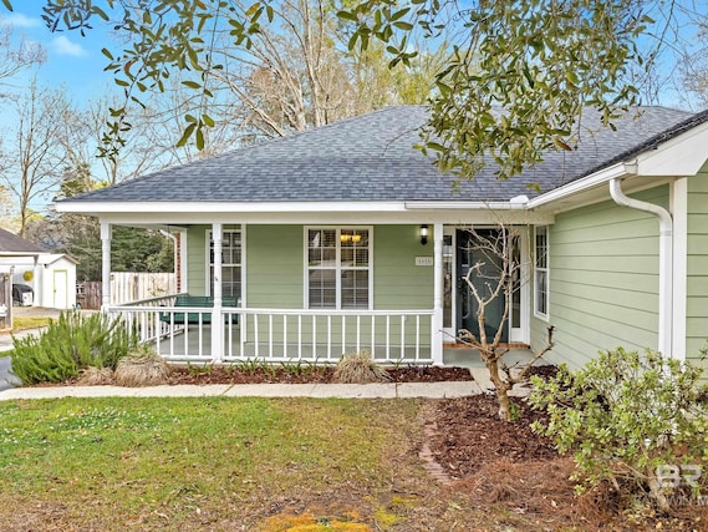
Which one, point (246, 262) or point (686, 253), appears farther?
point (246, 262)

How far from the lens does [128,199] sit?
26.7 ft

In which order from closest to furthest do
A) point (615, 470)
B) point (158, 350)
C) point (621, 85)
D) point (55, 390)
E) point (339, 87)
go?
point (615, 470) → point (621, 85) → point (55, 390) → point (158, 350) → point (339, 87)

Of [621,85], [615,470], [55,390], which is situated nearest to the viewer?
[615,470]

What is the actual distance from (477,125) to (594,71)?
46.9 inches

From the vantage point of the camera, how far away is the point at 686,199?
14.2 ft

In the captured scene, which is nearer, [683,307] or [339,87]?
[683,307]

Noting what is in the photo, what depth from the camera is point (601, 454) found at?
10.6 ft

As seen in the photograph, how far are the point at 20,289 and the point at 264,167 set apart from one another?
54.4 feet

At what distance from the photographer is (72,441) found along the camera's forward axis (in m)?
4.90

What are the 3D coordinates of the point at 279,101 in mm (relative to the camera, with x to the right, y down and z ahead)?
(-2757, -6069, 19709)

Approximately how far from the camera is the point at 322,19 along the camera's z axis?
1803 centimetres

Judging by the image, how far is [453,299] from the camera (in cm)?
948

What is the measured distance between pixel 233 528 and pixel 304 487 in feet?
2.30

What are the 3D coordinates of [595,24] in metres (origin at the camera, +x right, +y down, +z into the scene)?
(1.59, -1.59, 3.49)

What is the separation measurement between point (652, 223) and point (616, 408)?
231 centimetres

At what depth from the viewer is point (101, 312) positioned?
8160mm

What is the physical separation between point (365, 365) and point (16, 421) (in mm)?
4074

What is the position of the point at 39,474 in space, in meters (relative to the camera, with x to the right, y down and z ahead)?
(-2.43, 1.60, 4.14)

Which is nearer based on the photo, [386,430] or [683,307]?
[683,307]

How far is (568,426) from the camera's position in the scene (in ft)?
10.5

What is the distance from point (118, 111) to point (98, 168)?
23649mm

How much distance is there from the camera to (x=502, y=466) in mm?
3998
